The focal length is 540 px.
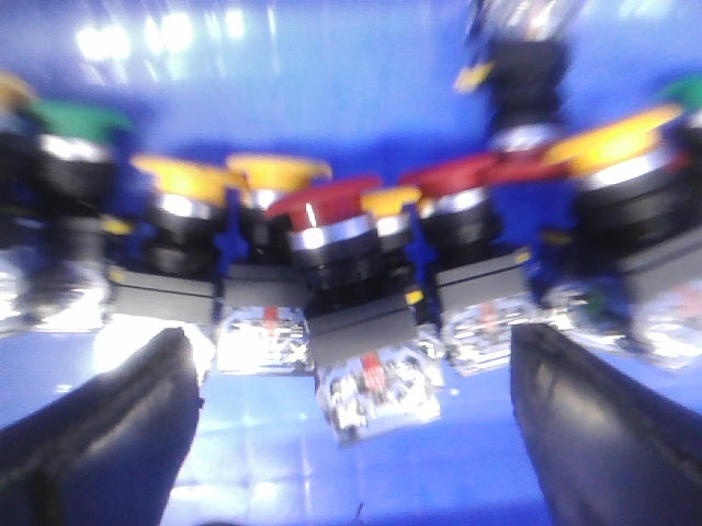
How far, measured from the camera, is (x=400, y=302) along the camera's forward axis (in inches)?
6.46

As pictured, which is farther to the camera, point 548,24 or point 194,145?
point 194,145

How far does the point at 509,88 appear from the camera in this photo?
200 mm

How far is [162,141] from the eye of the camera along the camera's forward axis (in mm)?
218

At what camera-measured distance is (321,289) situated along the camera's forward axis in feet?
0.55

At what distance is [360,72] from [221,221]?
0.278 feet

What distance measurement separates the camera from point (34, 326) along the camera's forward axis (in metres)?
0.17

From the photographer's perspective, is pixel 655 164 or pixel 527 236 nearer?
pixel 655 164

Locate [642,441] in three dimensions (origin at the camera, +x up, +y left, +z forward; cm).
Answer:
(-2.7, -3.8, 7.2)

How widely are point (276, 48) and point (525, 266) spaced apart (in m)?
0.13

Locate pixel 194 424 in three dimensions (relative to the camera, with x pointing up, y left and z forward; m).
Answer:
(-0.037, 0.031, 0.107)

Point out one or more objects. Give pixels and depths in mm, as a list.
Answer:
- blue crate floor (362, 66): 221 mm
- red button (324, 204): 162 mm
- yellow button (276, 170): 187 mm

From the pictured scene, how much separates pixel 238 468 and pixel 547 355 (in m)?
0.16

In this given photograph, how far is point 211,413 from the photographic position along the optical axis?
0.21 meters

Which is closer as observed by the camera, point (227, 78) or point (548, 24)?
point (548, 24)

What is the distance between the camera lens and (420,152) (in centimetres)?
22.3

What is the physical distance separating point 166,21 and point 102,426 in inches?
7.27

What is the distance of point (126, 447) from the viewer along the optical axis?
81 mm
